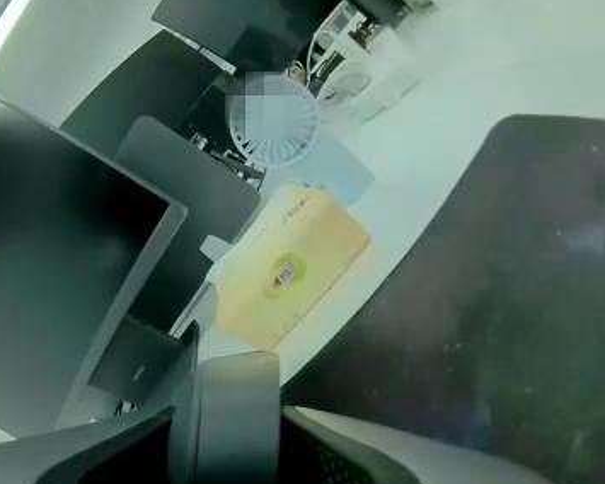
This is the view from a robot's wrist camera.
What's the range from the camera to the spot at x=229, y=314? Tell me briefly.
From where the picture was taken, the spot at x=229, y=314 is about 171 millimetres away.
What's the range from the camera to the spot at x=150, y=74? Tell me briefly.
From where the picture was taken, the spot at x=150, y=74 is about 529 millimetres away.
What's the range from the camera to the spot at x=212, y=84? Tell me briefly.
From where the picture was taken, the spot at x=212, y=84 is about 625 millimetres away.
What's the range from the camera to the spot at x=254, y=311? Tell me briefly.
From where the picture was taken, the spot at x=254, y=311 is about 174 millimetres away.
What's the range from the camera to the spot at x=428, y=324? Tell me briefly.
From where the picture was taken, the spot at x=428, y=324 is about 118 millimetres away.
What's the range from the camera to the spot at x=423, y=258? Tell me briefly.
From where the picture was taken, the spot at x=423, y=258 is about 145 millimetres away.
